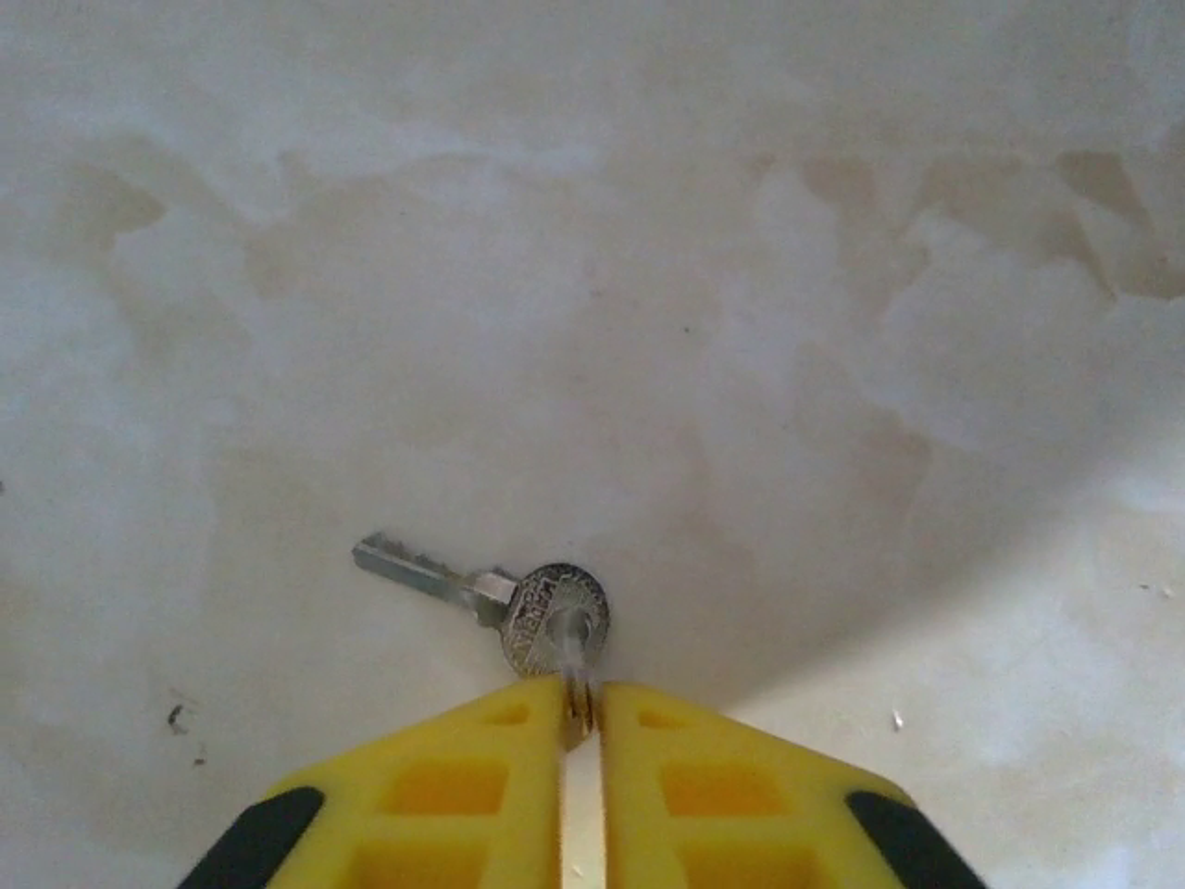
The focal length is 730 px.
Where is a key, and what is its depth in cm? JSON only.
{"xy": [548, 615], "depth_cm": 9.3}
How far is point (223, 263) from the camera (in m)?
0.095
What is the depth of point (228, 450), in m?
0.095
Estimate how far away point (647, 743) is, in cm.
7.2
